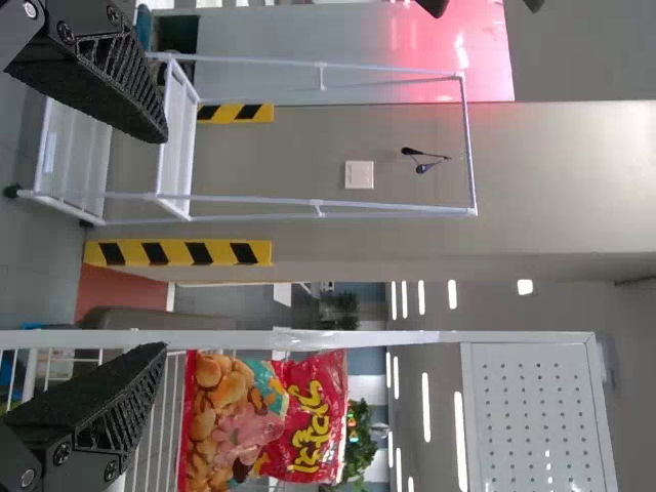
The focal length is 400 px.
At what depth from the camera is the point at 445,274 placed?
6.579 ft

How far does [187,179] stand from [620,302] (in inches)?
92.95

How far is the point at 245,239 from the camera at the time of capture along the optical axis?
166.7 centimetres

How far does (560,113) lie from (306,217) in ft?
3.83

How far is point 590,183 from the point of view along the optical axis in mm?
1607

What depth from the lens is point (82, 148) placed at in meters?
1.59

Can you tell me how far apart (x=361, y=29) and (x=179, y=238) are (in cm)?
129.7

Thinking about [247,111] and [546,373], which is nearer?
[546,373]

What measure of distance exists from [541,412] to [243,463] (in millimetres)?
395

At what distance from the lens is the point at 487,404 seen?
1.781 feet

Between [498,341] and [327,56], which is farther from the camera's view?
[327,56]

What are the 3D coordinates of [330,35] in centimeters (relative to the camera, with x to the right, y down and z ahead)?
(1.6, -99.6, 192.7)

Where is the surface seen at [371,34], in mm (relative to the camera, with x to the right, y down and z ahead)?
(211, -993, 1913)

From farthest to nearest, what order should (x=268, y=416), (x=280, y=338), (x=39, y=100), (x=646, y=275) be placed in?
1. (x=646, y=275)
2. (x=39, y=100)
3. (x=268, y=416)
4. (x=280, y=338)

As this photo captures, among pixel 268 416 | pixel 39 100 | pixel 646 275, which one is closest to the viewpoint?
pixel 268 416

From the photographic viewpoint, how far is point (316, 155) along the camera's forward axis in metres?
1.74

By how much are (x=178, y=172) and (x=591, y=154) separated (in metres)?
1.68

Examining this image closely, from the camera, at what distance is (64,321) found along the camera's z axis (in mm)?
1595

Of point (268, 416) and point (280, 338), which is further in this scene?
point (268, 416)

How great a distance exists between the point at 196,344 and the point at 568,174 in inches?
68.21

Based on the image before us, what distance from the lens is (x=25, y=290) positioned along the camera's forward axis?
1.40 meters

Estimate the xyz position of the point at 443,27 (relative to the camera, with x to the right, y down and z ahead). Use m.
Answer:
(0.550, -1.021, 1.896)

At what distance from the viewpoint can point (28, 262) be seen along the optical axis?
55.29 inches
